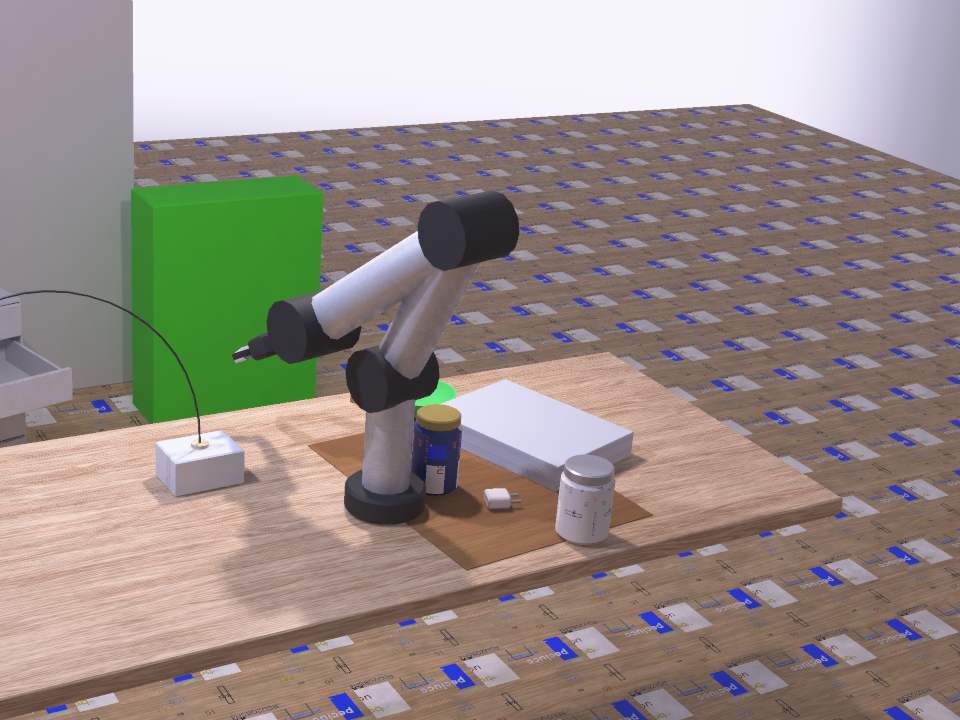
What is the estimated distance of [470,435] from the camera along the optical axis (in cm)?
224.5

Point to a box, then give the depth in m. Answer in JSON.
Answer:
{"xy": [534, 432], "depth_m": 2.243}

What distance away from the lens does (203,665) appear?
173.8cm

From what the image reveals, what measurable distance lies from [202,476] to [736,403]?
8.520ft

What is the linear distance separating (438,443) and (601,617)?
1309 mm

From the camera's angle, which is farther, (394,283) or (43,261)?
(43,261)

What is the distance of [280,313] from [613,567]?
551mm

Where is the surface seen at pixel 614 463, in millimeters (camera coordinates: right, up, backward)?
(199, -153, -2261)

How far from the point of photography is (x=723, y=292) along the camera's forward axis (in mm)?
5313

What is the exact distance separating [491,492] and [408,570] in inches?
8.61

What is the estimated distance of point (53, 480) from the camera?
2077mm

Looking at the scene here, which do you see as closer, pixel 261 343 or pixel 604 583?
pixel 261 343

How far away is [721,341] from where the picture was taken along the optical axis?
4869 mm

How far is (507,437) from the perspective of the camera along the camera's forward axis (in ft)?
7.28

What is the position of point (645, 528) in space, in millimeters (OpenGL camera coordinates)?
(226, -230, -2084)

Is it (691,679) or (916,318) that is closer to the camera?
(691,679)

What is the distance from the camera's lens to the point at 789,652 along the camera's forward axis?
10.518 feet

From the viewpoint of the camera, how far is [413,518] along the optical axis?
204.5cm
